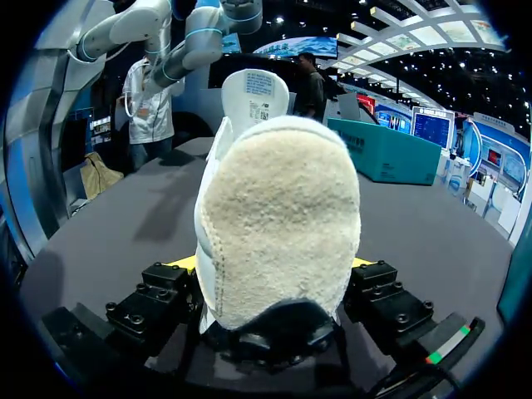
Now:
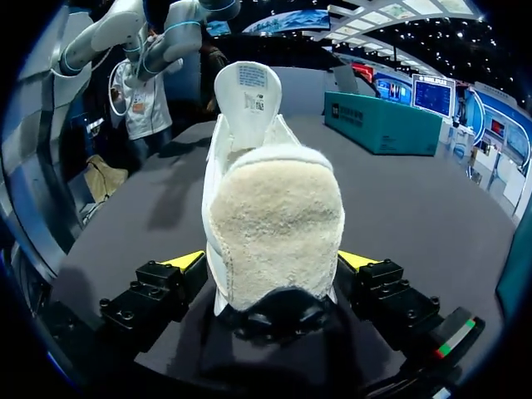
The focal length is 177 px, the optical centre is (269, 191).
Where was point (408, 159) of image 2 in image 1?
[406, 187]
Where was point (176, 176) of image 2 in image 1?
[173, 185]
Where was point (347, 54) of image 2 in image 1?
[351, 84]
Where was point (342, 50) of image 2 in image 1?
[346, 80]
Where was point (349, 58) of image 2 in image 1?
[353, 89]
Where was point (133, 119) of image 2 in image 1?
[136, 123]
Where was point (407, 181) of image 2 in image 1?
[406, 208]
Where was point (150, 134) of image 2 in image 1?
[150, 141]
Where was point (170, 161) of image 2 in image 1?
[169, 170]
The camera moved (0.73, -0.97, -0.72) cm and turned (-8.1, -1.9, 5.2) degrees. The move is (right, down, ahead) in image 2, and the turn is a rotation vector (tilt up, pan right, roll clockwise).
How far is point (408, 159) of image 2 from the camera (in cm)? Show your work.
Match in image 1: (406, 187)
Lens distortion: too large to triangulate
Estimated depth ≈ 35.8 cm
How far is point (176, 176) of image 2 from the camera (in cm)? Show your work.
Match in image 1: (173, 185)
Lens distortion: too large to triangulate
Estimated depth ≈ 31.6 cm
